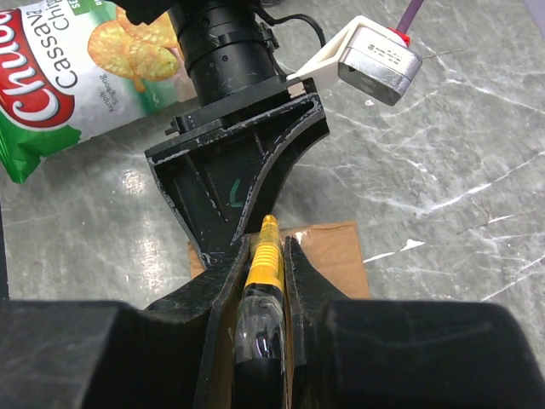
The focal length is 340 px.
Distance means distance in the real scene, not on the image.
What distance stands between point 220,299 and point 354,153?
0.339 metres

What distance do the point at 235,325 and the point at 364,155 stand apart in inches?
13.27

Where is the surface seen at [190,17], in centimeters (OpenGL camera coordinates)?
(-5.6, 11.6, -20.9)

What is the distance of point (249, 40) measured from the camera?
0.695 feet

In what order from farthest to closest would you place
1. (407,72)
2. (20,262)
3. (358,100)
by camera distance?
(358,100) → (20,262) → (407,72)

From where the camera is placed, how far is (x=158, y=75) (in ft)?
1.114

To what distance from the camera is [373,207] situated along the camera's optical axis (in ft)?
1.236

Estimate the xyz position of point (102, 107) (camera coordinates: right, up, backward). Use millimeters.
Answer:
(-174, 94, -328)

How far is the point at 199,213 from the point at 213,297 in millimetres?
122

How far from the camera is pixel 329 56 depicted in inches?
7.71

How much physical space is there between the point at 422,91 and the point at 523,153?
143mm

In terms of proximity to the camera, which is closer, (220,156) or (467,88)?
(220,156)

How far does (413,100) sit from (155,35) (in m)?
0.306

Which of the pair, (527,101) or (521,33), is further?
(521,33)

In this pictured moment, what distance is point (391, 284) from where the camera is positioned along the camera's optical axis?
35.5 cm

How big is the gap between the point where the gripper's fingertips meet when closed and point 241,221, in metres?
0.049

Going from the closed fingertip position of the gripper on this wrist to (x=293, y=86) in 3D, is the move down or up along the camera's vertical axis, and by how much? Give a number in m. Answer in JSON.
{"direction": "up", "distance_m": 0.085}

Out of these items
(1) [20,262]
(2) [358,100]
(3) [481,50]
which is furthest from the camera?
(3) [481,50]

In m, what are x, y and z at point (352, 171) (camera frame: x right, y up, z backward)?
(0.085, 0.036, -0.386)

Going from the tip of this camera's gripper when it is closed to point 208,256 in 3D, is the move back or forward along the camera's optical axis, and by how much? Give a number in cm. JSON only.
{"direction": "forward", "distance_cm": 5.3}

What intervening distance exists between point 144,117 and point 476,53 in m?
0.429

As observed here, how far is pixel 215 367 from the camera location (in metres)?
0.063

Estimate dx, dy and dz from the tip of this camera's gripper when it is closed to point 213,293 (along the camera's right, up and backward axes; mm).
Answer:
(-11, -4, 65)

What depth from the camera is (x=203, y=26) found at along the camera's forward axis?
20.9 centimetres

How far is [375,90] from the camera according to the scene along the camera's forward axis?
0.200 meters

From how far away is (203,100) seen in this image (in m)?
0.222

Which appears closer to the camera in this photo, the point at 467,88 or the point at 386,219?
the point at 386,219
